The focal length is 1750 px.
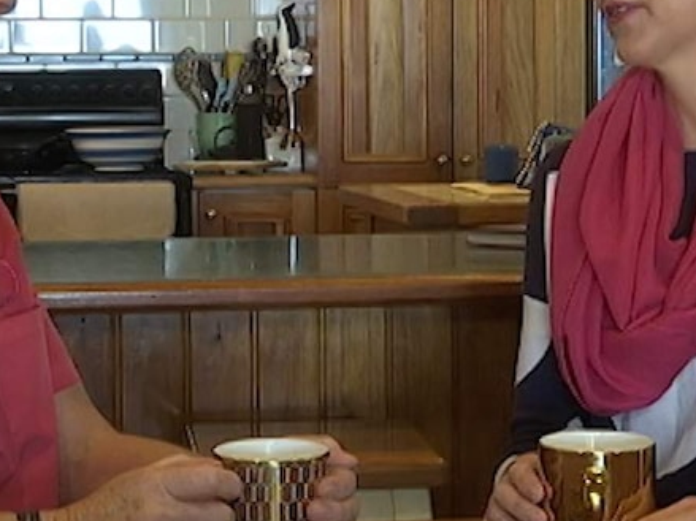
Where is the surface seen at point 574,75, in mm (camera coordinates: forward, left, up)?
(5248, -679, 556)

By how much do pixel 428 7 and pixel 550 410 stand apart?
11.6 ft

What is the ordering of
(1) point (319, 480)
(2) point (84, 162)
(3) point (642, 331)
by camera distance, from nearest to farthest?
1. (1) point (319, 480)
2. (3) point (642, 331)
3. (2) point (84, 162)

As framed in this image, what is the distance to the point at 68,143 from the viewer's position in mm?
5548

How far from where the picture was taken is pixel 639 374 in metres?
1.64

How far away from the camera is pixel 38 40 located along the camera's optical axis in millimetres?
5804

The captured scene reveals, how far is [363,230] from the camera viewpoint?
5013 millimetres

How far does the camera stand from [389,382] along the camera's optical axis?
8.66 feet

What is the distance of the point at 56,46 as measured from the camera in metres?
5.81

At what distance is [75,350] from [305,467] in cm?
124

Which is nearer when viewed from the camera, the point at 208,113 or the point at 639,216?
the point at 639,216

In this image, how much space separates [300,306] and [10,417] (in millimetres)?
912

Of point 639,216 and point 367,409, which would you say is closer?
point 639,216

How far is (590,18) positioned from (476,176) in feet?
1.93

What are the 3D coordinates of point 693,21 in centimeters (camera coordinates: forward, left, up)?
(166, -33, 23)

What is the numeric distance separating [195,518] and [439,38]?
4002 mm

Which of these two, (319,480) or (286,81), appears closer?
(319,480)

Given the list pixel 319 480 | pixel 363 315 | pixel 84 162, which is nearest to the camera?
pixel 319 480

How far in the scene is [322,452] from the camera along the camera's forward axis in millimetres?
1364

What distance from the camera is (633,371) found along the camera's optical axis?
5.39ft

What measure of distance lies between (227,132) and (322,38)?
64 centimetres

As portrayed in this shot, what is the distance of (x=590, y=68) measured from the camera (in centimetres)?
525

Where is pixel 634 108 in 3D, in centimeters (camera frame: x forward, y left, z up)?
(176, -29, 15)
